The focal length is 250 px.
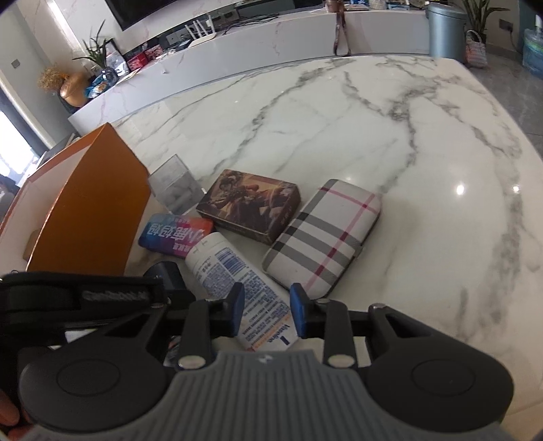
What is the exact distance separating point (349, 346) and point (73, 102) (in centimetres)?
276.4

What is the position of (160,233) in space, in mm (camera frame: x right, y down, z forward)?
(-117, 5, 261)

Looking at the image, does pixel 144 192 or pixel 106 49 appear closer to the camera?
pixel 144 192

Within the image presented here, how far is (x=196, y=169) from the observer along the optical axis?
32.9 cm

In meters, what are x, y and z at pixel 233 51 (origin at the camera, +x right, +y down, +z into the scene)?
(-0.227, -1.189, 1.390)

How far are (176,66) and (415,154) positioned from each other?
186.5 centimetres

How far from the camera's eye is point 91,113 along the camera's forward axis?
1.826m

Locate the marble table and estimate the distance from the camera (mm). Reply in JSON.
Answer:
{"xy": [373, 136], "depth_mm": 271}

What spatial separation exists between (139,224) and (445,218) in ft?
1.150

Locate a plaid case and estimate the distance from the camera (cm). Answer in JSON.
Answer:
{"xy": [322, 234], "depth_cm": 19.6}

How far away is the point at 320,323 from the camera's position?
0.298 ft

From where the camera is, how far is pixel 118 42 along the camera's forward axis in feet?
4.748

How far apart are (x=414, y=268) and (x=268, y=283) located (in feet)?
0.389

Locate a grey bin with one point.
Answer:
(446,31)

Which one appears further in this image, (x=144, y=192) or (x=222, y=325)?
(x=144, y=192)

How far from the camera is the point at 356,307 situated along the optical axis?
0.179 metres

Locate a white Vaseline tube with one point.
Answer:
(236,277)

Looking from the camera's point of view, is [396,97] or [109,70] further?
[109,70]

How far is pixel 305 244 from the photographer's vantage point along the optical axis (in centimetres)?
19.7

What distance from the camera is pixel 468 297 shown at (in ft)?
0.494

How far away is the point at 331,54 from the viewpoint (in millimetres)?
1337
